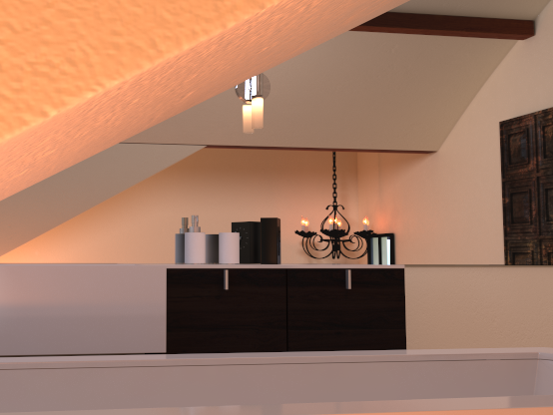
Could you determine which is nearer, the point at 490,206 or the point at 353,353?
the point at 353,353

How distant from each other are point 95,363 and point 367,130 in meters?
1.84

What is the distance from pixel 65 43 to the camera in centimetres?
31

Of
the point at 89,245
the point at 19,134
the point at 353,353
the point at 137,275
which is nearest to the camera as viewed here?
the point at 19,134

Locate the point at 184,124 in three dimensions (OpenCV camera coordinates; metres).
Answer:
(-0.34, -0.31, 3.22)

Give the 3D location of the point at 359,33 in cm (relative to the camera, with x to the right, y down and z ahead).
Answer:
(32, -68, 346)

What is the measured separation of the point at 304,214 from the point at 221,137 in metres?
0.43

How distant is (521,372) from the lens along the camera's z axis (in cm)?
214

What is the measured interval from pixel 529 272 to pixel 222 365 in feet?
6.55

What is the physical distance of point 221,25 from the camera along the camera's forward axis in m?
0.33

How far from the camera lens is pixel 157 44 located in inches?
12.6

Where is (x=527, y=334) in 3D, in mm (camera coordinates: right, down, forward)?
(971, 494, 3580)

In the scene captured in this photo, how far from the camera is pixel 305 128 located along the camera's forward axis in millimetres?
3358

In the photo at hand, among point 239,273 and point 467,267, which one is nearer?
point 239,273

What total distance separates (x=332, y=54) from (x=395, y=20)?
0.99 ft

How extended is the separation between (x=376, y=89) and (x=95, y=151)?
2.95m

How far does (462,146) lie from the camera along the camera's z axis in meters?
3.54

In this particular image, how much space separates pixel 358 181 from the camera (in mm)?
3402

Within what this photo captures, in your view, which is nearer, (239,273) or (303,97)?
(239,273)

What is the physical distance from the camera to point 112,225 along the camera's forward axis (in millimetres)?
3119

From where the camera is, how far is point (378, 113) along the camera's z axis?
3.45 metres

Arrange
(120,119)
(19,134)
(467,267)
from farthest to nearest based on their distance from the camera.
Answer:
(467,267) → (120,119) → (19,134)

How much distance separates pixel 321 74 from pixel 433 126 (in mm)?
489
